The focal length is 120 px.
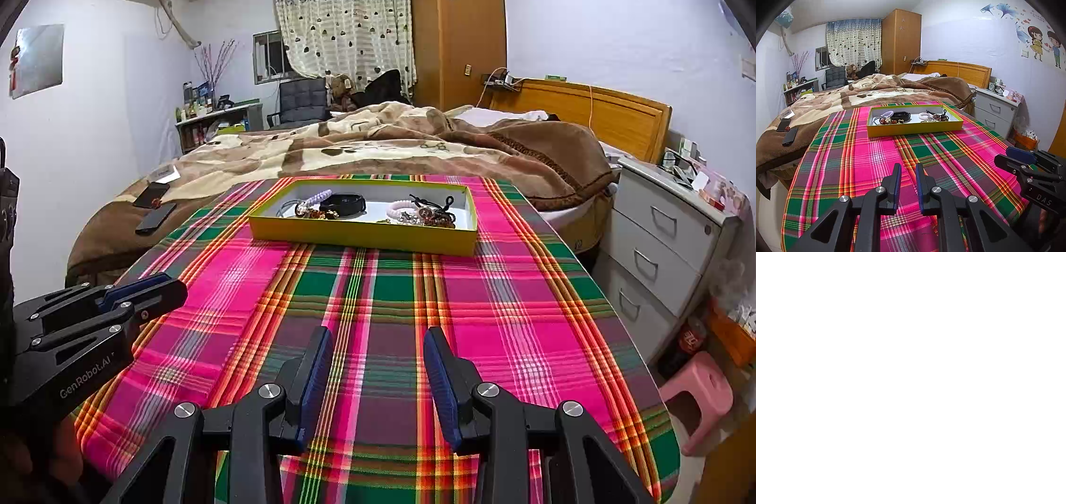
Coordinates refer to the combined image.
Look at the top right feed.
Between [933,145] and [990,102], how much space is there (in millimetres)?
845

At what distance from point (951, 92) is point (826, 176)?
1049 mm

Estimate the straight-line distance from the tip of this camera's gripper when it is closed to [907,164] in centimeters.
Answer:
10.0

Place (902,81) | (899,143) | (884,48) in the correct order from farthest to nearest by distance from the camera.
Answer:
(884,48) → (902,81) → (899,143)

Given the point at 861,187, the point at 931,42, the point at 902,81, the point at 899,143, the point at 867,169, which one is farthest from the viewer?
the point at 931,42

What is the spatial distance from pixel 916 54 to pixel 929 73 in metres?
0.59

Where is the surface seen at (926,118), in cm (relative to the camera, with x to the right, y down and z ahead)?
(5.5, -5.8, 39.1)

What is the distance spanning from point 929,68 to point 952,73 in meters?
0.54

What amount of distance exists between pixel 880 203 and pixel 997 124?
104.1 centimetres

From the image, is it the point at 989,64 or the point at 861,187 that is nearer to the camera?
the point at 861,187

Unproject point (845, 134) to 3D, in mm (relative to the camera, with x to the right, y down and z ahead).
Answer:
(-184, -3, 307)

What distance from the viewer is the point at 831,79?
1.88 m

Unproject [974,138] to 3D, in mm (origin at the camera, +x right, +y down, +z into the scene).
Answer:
(190, 10, 313)

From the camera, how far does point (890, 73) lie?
6.792ft

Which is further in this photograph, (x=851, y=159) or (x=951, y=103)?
(x=951, y=103)

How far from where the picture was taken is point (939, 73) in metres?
1.60

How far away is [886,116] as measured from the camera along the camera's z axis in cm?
40.1

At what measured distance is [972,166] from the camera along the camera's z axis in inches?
8.63

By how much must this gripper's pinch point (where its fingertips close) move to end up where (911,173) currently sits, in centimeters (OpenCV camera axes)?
(0.4, 3.3, 7.7)

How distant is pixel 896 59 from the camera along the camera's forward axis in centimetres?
181.8

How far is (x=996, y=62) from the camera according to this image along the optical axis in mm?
897

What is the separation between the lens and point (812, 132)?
0.43 meters

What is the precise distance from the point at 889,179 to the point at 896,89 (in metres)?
1.11

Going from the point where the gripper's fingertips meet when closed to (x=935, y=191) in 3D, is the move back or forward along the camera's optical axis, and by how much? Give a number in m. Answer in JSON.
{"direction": "back", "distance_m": 0.054}

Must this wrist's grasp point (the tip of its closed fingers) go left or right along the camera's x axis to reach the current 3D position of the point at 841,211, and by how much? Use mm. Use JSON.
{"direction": "left", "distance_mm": 39}

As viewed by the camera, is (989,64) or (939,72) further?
(939,72)

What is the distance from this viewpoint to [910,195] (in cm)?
16.8
